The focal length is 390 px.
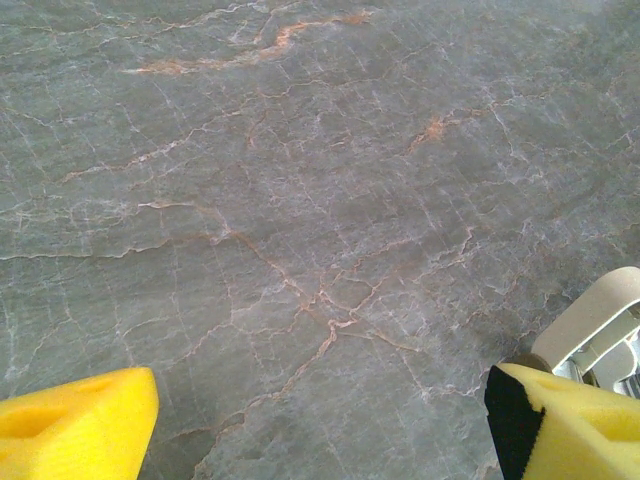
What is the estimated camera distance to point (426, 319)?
19.9cm

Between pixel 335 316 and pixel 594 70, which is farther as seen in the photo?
pixel 594 70

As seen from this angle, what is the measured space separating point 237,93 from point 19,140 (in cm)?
10.6

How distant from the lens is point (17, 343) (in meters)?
0.143

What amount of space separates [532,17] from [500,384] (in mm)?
394

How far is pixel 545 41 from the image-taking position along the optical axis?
34.8 centimetres

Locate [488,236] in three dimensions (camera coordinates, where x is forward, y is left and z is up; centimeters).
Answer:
(23.4, -10.3, 0.3)

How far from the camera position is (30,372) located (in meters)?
0.141

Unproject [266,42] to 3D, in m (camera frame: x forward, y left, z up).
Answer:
(0.242, 0.030, 0.123)

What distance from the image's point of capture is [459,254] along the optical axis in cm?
22.2

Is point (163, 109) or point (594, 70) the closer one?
point (163, 109)

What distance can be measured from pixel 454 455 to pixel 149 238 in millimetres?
167

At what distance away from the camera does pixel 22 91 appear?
0.181 metres

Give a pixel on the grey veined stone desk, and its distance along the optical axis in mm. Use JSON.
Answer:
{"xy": [300, 201], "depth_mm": 204}

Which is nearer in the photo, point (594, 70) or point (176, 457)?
point (176, 457)

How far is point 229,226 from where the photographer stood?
0.186 meters

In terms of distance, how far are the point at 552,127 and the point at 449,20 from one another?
0.386ft

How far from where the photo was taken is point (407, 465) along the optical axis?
16.8cm
